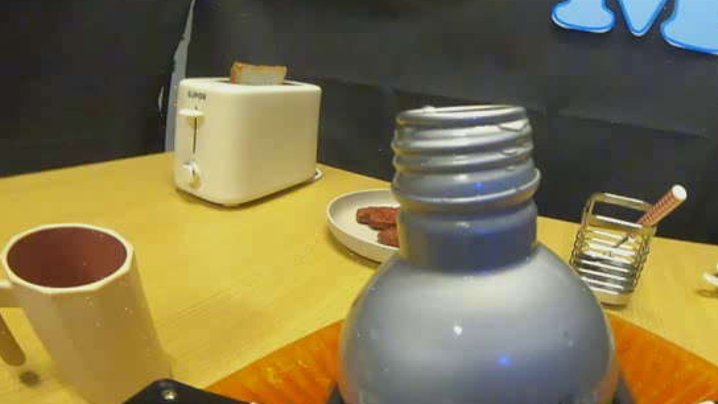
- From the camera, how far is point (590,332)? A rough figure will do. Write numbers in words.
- eight centimetres
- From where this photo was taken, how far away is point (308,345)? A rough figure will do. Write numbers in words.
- thirteen centimetres
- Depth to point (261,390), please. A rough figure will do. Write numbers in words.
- ten centimetres
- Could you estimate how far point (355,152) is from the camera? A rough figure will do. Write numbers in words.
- eighty-two centimetres
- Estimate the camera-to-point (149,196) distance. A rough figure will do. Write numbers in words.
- fifty-two centimetres
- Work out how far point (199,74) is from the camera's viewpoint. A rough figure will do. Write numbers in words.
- one hundred centimetres
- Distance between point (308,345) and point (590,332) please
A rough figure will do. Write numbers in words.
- eight centimetres
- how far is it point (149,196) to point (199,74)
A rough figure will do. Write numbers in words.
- sixty centimetres
